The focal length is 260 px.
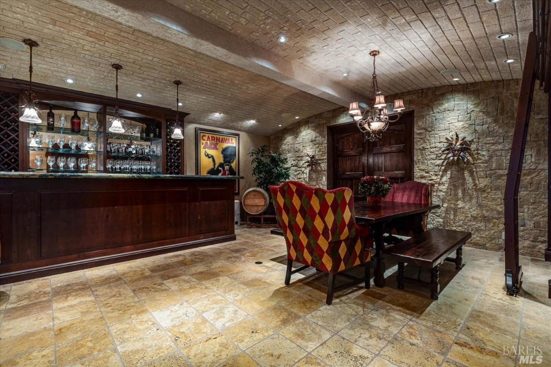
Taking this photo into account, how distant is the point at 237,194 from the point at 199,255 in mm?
3692

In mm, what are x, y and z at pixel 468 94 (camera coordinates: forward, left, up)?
(4430, -3309, 1523)

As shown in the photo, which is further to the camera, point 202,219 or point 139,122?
point 139,122

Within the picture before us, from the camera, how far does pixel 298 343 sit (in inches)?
66.6

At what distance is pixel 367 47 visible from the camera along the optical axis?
341 centimetres

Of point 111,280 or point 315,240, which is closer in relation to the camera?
point 315,240

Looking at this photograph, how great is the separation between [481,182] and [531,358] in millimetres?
3548

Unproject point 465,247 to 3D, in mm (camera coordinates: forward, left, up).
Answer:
(4422, -3256, -1088)

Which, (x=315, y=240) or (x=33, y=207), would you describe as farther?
(x=33, y=207)

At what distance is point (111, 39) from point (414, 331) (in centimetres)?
443

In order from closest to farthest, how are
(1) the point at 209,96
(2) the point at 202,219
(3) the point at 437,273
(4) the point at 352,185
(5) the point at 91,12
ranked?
(3) the point at 437,273 → (5) the point at 91,12 → (2) the point at 202,219 → (1) the point at 209,96 → (4) the point at 352,185

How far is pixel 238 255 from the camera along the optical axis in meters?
3.77

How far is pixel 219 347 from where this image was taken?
1658mm

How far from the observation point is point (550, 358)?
155 centimetres

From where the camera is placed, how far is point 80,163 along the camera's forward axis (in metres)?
4.54

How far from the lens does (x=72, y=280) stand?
2.80 meters

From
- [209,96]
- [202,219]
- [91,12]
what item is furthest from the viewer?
[209,96]

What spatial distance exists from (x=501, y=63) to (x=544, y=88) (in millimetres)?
650

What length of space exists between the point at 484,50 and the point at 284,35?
2.55m

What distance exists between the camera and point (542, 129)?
3828mm

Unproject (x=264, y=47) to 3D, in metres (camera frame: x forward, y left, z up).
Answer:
(3.52, 0.15, 1.85)

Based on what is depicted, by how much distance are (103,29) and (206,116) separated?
10.7 feet

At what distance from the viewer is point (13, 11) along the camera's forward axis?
2707mm
